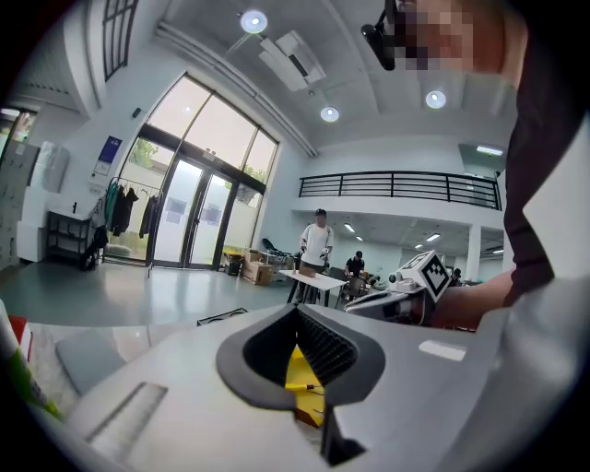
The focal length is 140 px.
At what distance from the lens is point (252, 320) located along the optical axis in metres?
0.094

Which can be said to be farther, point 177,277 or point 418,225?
point 418,225

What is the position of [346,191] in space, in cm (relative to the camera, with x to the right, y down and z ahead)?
(157.6, -134.2, 397.0)

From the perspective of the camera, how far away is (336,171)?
425.3 centimetres

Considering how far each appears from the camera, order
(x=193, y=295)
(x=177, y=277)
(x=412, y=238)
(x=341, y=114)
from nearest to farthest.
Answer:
(x=193, y=295) → (x=177, y=277) → (x=341, y=114) → (x=412, y=238)

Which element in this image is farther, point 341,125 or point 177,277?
point 341,125

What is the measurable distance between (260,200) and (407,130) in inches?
204.08

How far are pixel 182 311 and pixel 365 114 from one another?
6.678 m

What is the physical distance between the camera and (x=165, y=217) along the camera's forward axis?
2.225 m

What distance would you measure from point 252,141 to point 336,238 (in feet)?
21.061

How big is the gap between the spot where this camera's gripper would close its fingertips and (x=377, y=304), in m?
0.157

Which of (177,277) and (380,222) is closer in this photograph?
(177,277)

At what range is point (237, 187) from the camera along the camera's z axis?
343.3cm

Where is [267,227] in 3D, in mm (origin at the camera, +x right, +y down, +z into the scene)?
(-782, -244, 4078)

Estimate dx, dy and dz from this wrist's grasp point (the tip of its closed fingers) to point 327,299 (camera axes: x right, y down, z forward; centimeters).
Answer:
(45.4, 82.5, 167.8)

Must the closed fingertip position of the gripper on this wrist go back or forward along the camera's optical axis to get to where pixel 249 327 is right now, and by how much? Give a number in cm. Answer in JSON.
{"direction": "back", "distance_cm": 2.0}

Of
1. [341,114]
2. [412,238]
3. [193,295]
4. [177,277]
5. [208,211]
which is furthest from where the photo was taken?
[412,238]

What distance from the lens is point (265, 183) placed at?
163.03 inches

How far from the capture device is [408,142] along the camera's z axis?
3033 mm

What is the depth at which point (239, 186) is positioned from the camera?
349.4 centimetres

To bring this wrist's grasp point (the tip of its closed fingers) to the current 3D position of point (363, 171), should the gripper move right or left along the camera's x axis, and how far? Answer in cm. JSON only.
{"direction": "right", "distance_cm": 206.4}

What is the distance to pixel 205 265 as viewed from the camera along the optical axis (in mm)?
3019

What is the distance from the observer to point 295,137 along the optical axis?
4.109 m

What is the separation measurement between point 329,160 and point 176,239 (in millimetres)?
5074

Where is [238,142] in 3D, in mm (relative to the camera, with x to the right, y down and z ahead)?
(-1515, -2532, 3223)

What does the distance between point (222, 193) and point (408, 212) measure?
15.112 feet

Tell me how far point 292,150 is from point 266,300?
4.694 m
